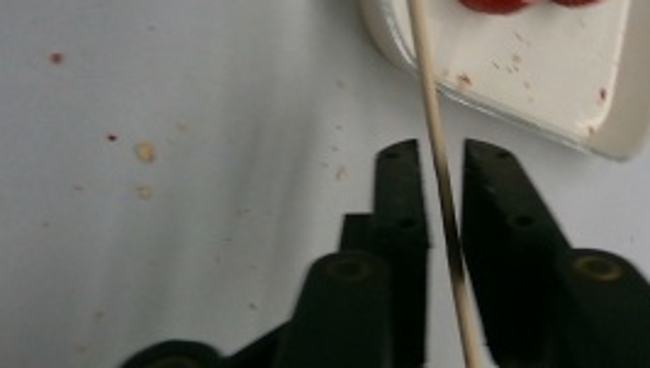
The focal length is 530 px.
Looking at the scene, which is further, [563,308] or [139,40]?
[139,40]

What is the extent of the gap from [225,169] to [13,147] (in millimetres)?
39

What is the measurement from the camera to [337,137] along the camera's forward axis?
0.452 ft

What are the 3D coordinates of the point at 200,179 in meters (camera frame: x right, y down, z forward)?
(-0.026, -0.001, 0.120)

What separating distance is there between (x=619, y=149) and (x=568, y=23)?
0.054m

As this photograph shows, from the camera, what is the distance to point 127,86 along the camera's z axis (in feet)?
0.356

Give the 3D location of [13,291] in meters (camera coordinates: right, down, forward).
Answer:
(-0.055, 0.019, 0.104)

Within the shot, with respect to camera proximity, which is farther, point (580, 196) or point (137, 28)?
point (580, 196)

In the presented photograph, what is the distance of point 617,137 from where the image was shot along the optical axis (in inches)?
7.79

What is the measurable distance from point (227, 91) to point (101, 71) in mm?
25

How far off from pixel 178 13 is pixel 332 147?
48 millimetres

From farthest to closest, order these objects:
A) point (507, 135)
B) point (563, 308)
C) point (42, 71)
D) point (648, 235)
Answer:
point (648, 235) → point (507, 135) → point (42, 71) → point (563, 308)

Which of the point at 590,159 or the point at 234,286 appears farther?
the point at 590,159

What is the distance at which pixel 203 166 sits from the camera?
11.9 cm

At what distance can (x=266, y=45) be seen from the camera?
0.404 ft

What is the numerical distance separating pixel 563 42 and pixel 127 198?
154mm

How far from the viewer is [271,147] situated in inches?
5.02

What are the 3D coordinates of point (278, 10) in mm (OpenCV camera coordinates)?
(-10, -40, 123)

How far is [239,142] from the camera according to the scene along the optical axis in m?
0.123

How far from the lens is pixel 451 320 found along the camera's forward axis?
0.567 ft

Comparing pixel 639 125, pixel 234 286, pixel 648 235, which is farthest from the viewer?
pixel 648 235

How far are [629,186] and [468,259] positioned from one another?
180mm

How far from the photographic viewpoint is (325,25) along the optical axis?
0.428 feet
